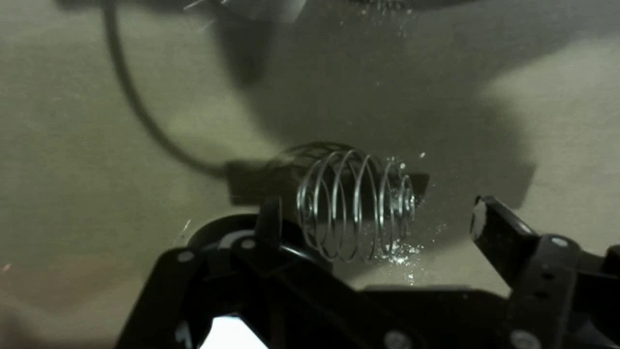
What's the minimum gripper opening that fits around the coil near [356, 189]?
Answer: roughly 0.067 m
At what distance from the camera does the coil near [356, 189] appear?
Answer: roughly 0.189 m
